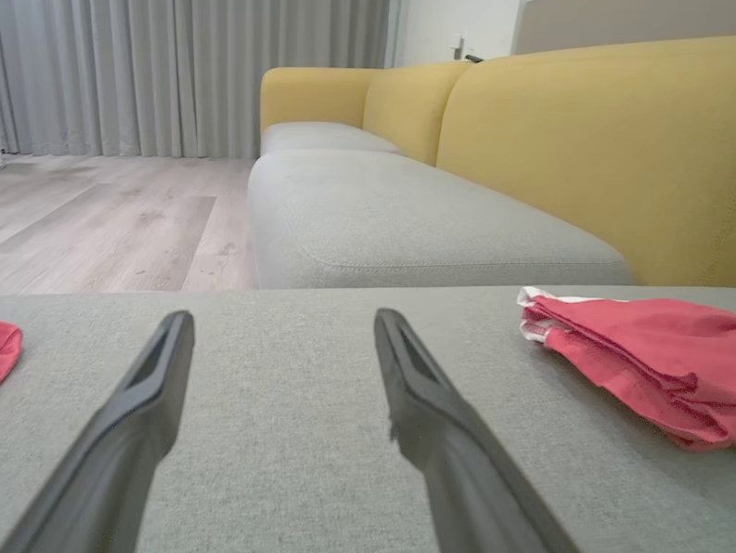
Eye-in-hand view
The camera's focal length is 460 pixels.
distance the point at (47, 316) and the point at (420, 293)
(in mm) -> approximately 356 mm
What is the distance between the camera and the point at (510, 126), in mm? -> approximately 1275 mm
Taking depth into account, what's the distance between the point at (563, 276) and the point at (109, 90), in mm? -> approximately 3553 mm
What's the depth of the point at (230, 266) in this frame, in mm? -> approximately 1471 mm
